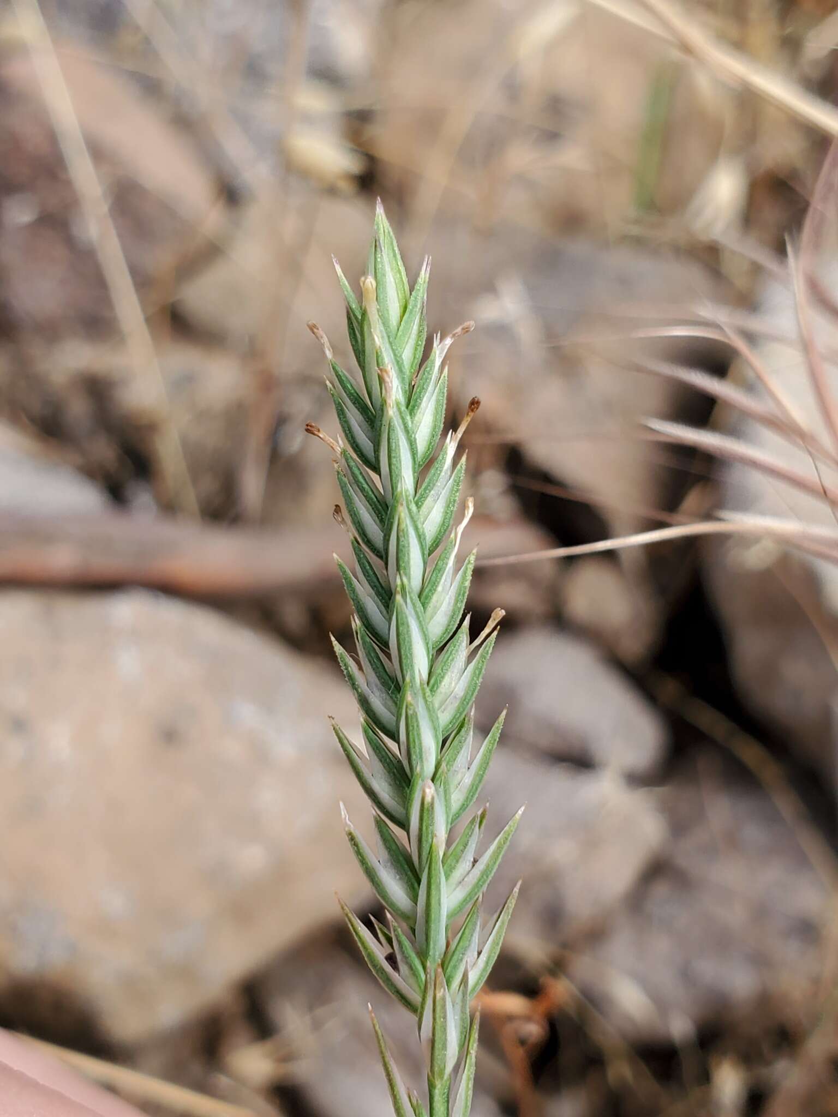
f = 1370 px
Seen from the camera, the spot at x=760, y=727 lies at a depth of 0.23 meters.
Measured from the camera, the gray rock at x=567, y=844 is 0.21 meters away.
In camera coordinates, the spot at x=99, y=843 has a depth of 0.19 meters.
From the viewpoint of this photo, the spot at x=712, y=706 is 0.24 meters away.
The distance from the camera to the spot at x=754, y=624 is 0.22 meters.
